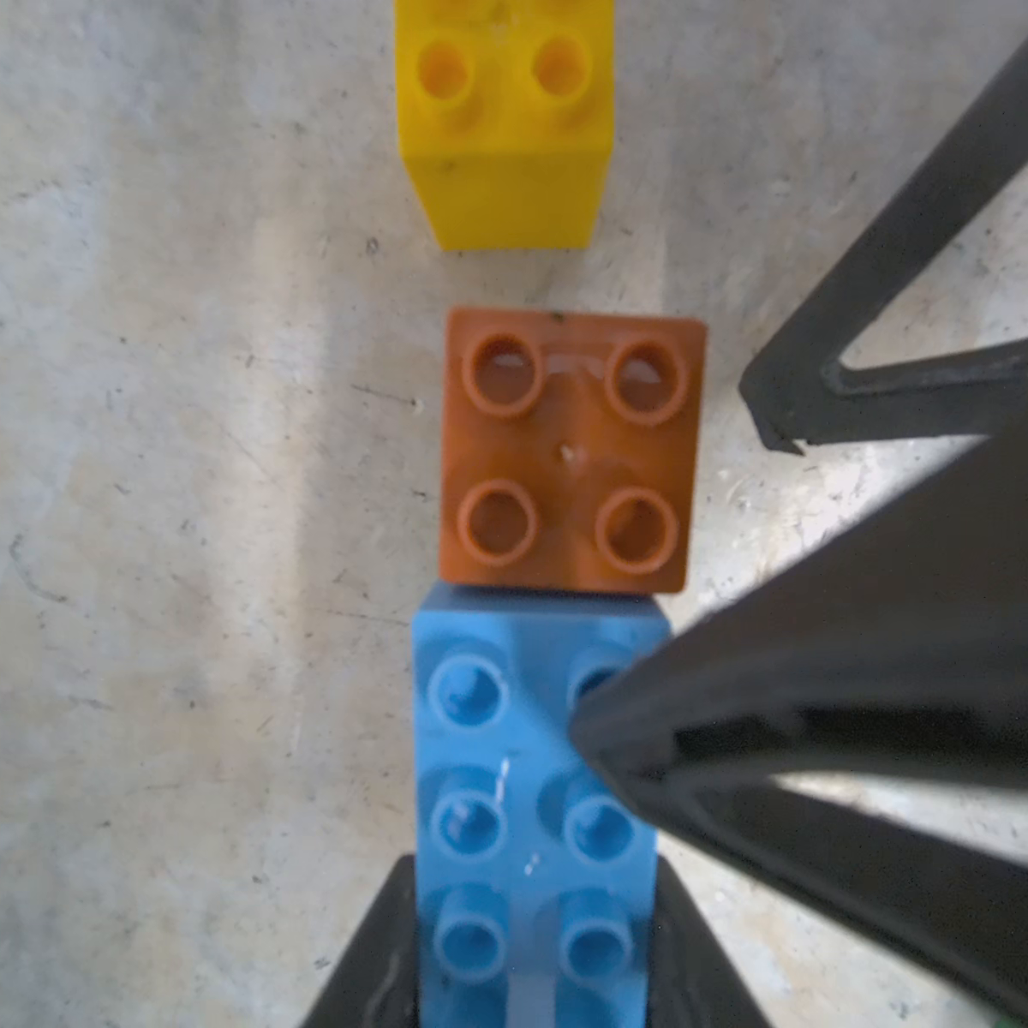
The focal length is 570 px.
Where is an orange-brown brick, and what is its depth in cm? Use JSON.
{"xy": [576, 430], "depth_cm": 6.3}
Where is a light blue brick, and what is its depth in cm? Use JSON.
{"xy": [536, 854], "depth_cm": 6.7}
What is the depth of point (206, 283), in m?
0.116
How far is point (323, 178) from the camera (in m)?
0.114
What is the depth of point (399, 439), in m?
0.120
